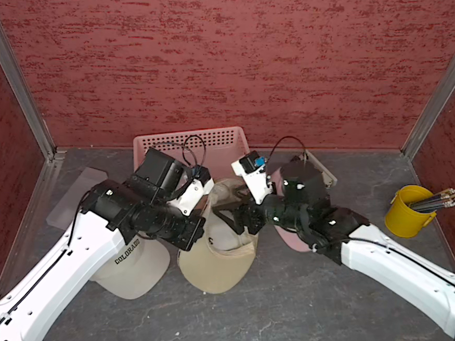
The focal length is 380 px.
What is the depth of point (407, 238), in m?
1.00
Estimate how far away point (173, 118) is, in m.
1.18
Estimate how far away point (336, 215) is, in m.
0.61
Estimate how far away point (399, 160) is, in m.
1.22
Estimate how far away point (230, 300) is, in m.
0.92
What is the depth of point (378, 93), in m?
1.11
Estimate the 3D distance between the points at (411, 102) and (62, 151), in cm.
111.4
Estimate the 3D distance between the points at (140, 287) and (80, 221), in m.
0.48
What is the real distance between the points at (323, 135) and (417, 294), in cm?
80.6
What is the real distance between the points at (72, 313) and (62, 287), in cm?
51.0
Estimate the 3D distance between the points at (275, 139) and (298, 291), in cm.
52.1
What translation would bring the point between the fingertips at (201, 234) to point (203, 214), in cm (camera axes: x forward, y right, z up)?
-1.4, 0.5, 3.9
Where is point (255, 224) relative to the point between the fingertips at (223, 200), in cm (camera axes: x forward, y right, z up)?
-8.1, 5.6, -4.0
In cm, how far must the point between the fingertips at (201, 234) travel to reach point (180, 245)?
10.7
